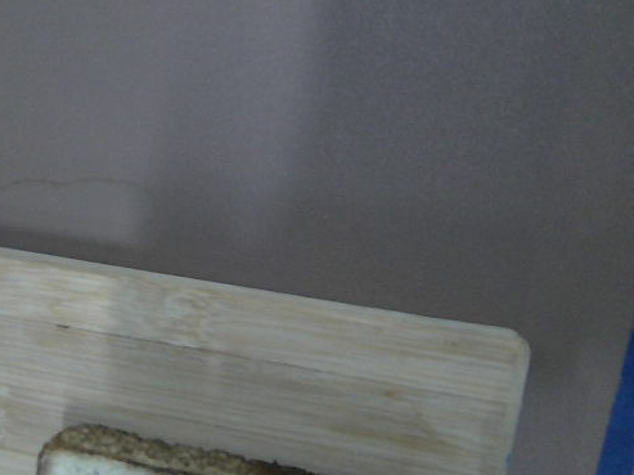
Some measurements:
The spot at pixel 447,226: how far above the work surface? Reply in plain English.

It's 0 millimeters up.

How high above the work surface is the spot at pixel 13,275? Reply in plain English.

Its height is 17 millimeters.

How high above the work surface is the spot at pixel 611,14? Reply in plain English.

Its height is 0 millimeters.

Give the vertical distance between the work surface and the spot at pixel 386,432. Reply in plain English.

It's 17 millimeters up.

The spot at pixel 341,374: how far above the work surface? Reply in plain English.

It's 17 millimeters up.

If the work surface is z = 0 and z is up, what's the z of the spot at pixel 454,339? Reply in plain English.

It's 16 millimeters up.

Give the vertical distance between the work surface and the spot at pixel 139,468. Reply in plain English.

Its height is 32 millimeters.

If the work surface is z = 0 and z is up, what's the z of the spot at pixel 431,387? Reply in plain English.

It's 17 millimeters up.

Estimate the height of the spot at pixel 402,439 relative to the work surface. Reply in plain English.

Its height is 17 millimeters.

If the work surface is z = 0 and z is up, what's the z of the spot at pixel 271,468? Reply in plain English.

It's 23 millimeters up.

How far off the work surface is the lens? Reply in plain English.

The camera is at 187 millimeters.

